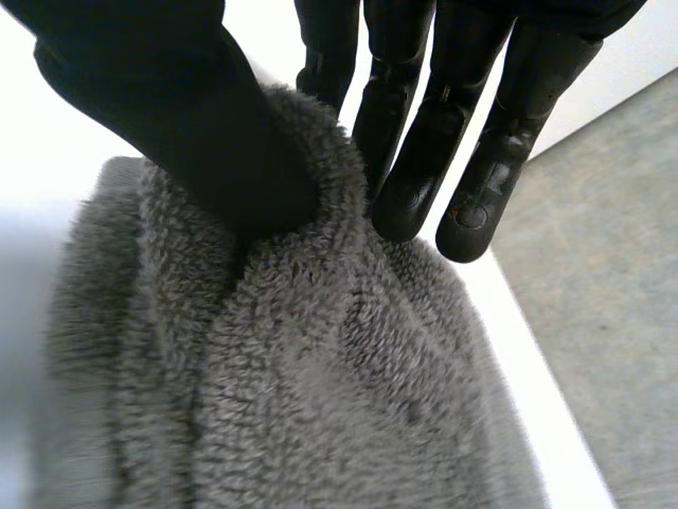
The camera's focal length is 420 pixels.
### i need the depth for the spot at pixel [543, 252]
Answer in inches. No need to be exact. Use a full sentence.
In camera coordinates, the spot at pixel [543, 252] has a depth of 30 in.

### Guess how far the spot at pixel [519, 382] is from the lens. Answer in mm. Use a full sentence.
From where the picture was taken, the spot at pixel [519, 382] is about 526 mm away.

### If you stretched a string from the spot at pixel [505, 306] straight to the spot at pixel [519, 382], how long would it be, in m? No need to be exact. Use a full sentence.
A straight line from the spot at pixel [505, 306] to the spot at pixel [519, 382] would be 0.17 m long.

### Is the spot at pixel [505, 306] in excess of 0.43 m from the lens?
Yep.

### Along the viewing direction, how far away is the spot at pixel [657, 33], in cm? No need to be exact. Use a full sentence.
The z-distance from the camera to the spot at pixel [657, 33] is 67 cm.

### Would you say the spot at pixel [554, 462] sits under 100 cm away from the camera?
Yep.

